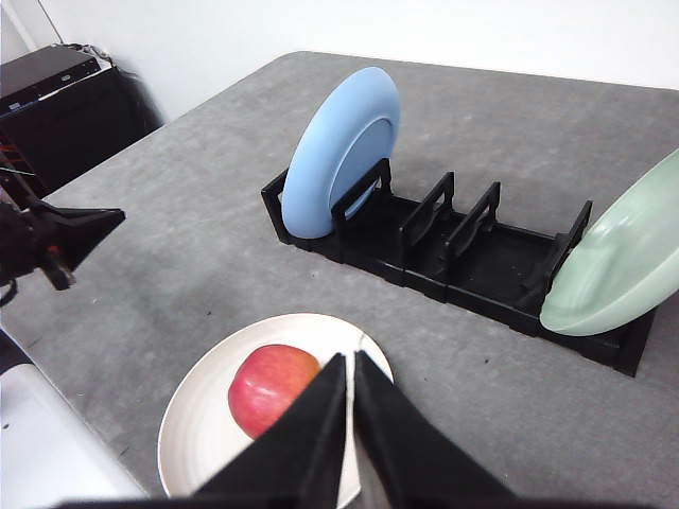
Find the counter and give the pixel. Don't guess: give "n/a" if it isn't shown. 192,212
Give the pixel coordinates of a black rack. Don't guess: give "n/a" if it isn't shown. 467,266
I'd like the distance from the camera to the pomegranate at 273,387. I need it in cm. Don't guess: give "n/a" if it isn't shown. Roughly 37.3 cm
